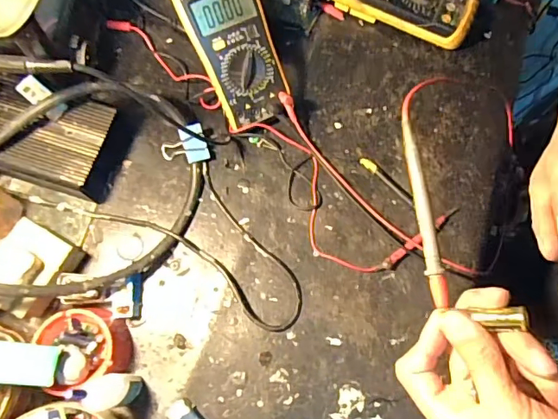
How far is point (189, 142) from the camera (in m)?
0.556
